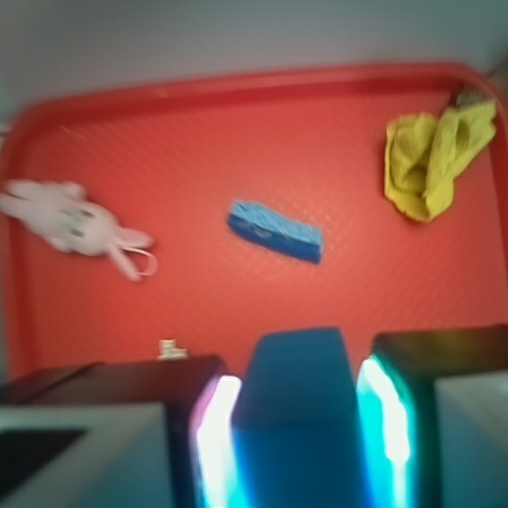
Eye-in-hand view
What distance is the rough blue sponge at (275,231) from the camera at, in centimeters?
That's 26.5 cm.
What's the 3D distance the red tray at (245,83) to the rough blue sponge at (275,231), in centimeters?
approx 12.0 cm
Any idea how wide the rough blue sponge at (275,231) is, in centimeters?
It measures about 2.7 cm.
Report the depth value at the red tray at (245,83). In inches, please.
Maybe 10.6 in.
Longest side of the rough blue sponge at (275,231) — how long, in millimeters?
76 mm, roughly.
